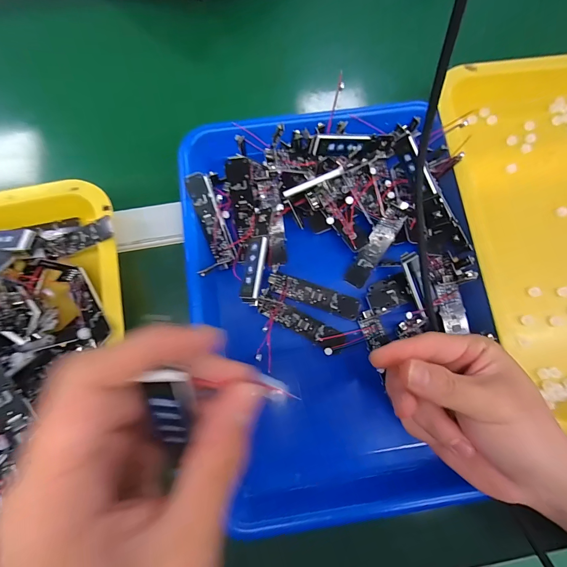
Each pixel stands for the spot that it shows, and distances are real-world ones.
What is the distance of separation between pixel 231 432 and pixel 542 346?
0.289 meters

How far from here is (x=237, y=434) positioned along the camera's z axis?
0.120 metres

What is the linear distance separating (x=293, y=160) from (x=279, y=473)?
0.258 metres

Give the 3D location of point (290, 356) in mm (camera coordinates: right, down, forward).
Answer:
(6, 62, 270)

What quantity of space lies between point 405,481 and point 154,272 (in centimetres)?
28.5

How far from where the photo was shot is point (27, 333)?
0.752 feet

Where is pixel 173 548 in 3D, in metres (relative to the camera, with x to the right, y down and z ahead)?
(-0.033, 0.080, 0.096)

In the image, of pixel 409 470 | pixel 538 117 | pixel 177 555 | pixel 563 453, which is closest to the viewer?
pixel 177 555

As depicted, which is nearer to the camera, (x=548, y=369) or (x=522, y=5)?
(x=548, y=369)

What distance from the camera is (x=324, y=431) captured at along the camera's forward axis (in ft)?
0.850

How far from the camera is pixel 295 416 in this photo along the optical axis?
0.264 metres

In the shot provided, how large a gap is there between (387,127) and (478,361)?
22.1cm

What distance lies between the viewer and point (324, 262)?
0.945 ft

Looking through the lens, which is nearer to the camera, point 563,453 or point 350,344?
point 563,453

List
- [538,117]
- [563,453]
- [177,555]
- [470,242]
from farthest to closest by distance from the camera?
1. [538,117]
2. [470,242]
3. [563,453]
4. [177,555]

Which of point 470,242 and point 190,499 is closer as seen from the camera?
point 190,499

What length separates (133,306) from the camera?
0.317 m

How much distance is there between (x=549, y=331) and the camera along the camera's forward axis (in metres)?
0.276

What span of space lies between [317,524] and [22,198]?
0.353 metres

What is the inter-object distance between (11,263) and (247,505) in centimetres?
25.2

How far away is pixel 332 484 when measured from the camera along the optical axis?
0.804 feet

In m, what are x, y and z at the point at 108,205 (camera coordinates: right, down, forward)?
(-0.147, -0.065, 0.267)

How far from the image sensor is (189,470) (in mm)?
109
